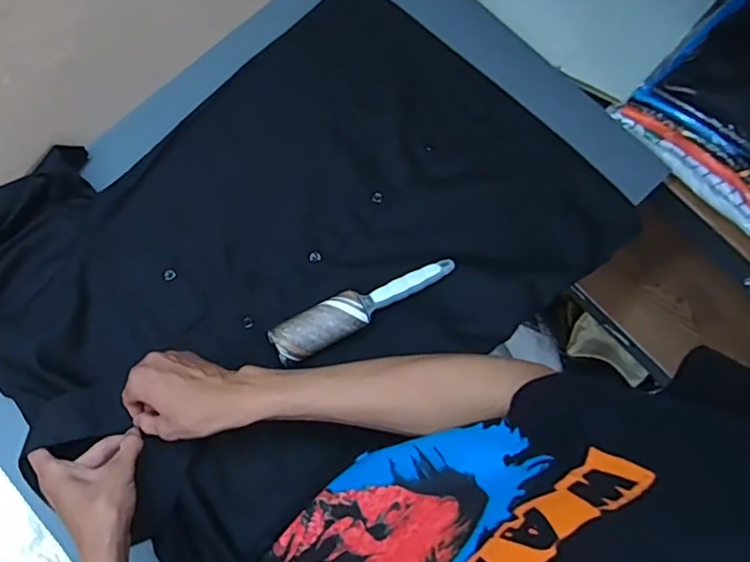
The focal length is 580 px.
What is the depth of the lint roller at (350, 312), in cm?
64.0
